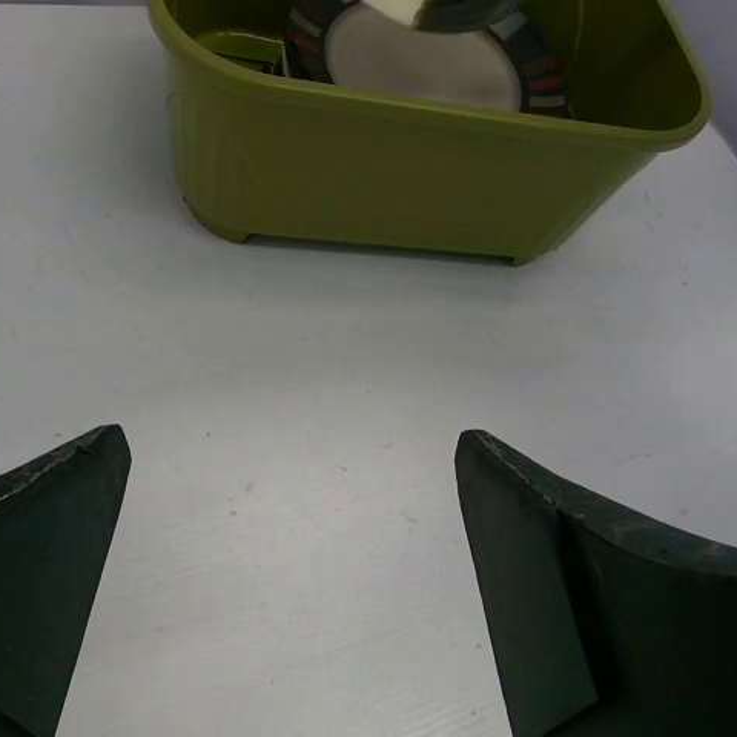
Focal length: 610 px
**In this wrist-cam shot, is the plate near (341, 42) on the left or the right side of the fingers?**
Right

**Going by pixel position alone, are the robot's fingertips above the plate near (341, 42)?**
Nope

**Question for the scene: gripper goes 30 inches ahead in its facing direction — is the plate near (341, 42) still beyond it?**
Nope

